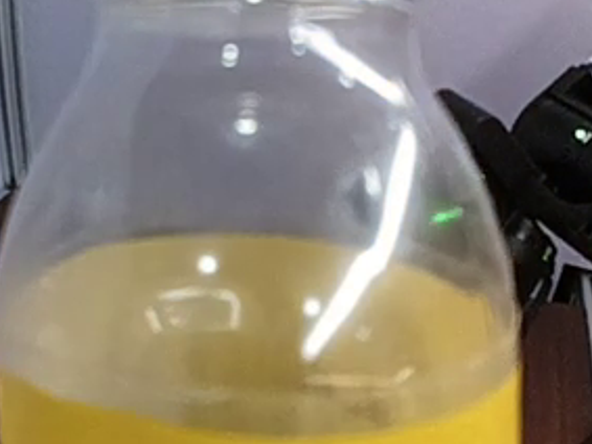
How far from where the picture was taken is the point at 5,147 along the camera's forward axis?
863 millimetres

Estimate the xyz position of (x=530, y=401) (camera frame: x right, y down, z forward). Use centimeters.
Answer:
(21.1, 15.7, 59.3)

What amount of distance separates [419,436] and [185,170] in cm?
2.5

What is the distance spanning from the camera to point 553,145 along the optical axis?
34.7 centimetres

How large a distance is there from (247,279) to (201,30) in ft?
0.06

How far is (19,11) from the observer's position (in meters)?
0.79

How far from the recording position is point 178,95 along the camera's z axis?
0.05 metres

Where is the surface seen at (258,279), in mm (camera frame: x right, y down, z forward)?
(-2, 4, 47)

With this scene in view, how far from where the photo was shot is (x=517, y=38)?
2.193ft

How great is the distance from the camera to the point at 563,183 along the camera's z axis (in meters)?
0.34

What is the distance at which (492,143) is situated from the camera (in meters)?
0.30

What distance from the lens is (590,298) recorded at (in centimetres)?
74.2

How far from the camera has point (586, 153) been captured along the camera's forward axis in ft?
1.09

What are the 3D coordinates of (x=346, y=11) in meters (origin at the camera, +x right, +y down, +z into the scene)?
(0.004, -0.017, 0.054)

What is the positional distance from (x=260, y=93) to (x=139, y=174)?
0.035 feet
